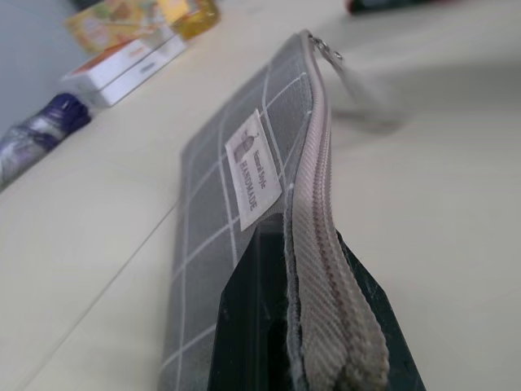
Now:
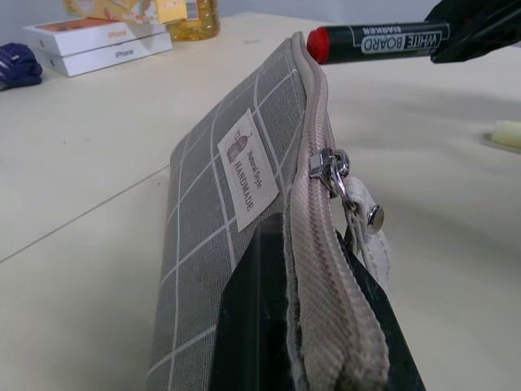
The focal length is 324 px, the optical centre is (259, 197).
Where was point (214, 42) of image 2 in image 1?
[221, 26]
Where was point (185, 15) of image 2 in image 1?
[186, 11]
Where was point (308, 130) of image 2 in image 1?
moved
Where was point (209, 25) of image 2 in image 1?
[210, 13]
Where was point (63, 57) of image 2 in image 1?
[100, 90]
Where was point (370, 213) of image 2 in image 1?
moved
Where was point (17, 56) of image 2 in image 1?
[65, 104]
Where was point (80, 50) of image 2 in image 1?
[112, 79]
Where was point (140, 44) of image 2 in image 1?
[158, 54]
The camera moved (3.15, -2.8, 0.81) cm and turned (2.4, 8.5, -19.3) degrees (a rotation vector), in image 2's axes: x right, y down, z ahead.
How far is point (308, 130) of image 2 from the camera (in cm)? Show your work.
Same point in image 1: it moved, so can't triangulate
Depth by eye: about 9.9 cm
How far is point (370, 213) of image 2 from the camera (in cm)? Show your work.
Same point in image 1: it moved, so can't triangulate
Depth by eye: about 7.8 cm
